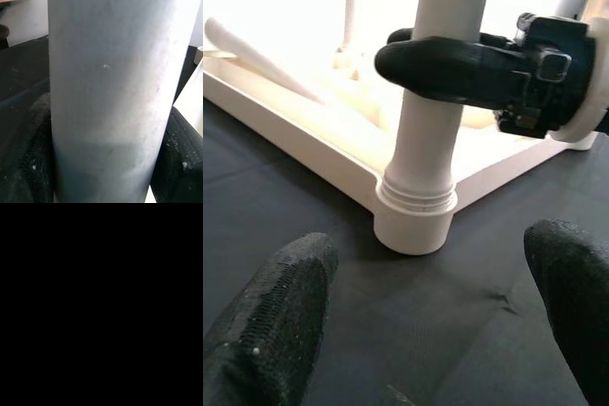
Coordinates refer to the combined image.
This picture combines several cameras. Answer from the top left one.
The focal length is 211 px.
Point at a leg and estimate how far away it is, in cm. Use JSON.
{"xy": [120, 57], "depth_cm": 5.0}
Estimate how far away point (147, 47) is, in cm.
5.0
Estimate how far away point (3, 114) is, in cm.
26.9
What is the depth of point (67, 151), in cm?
6.1
